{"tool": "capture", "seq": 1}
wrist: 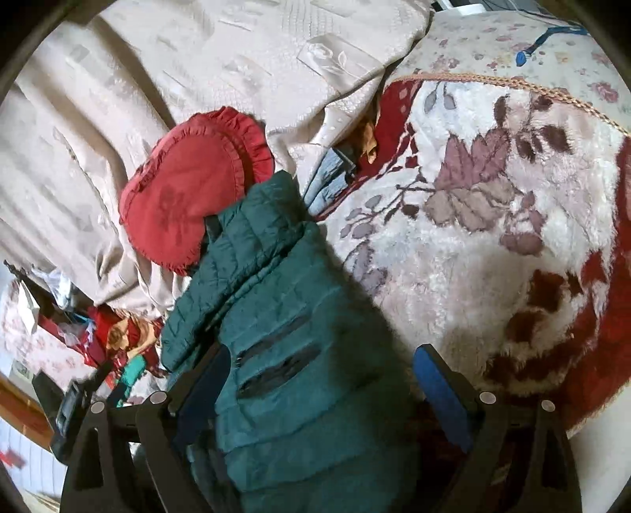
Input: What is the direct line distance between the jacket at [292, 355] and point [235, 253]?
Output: 23.2 cm.
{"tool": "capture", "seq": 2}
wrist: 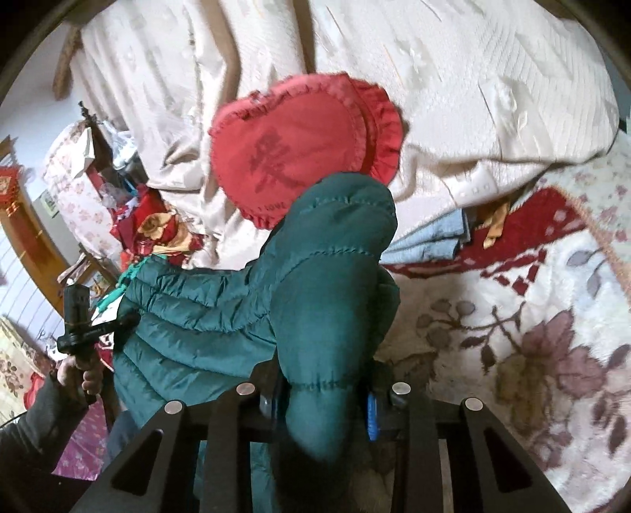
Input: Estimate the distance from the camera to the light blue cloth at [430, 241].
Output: 34.4 cm.
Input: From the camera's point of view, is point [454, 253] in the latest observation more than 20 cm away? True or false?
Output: True.
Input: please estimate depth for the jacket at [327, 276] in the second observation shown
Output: 8.8 cm.
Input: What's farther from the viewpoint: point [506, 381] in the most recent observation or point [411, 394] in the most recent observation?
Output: Point [506, 381] in the most recent observation.
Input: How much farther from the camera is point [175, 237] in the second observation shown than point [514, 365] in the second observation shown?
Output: 69.2 cm.
